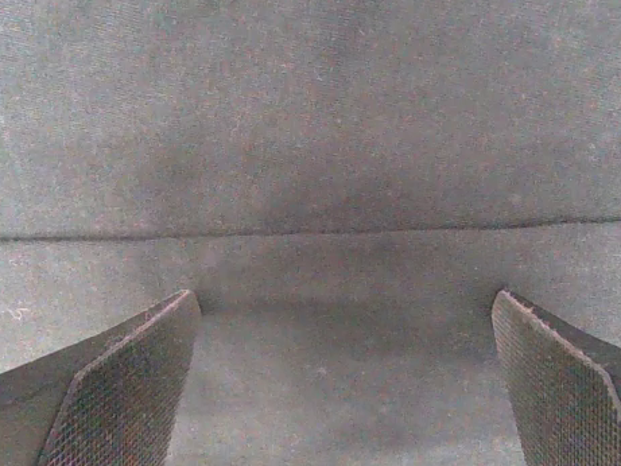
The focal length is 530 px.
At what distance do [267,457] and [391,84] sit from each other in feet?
0.433

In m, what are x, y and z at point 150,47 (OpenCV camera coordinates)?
(-0.039, -0.045, 0.131)

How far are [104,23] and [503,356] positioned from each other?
13.2cm

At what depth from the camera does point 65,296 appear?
16.5cm

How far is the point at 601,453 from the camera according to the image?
8.3 centimetres

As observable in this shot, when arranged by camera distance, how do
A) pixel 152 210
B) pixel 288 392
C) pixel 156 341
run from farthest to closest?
pixel 288 392 > pixel 152 210 > pixel 156 341

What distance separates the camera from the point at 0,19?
5.23 inches

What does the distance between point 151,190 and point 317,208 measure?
0.149ft

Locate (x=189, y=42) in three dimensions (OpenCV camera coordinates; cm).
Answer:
(-2.9, -4.6, 12.9)

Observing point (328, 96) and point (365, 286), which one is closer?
point (328, 96)

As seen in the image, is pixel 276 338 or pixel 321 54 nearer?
pixel 321 54

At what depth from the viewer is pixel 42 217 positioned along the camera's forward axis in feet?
0.507

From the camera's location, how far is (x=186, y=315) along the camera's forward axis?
14.3 cm

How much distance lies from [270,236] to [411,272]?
0.041 meters

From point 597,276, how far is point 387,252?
0.193 feet

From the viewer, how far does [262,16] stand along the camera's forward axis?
0.125 m

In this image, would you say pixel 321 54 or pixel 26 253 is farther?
pixel 26 253

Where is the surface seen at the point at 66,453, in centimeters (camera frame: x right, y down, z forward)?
(-3.8, 3.5, 8.5)

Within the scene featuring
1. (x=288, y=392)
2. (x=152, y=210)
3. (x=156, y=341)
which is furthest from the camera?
(x=288, y=392)

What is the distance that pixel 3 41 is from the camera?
0.443ft

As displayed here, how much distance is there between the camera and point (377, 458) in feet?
0.587

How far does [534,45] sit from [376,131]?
42 millimetres

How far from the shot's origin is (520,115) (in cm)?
12.6
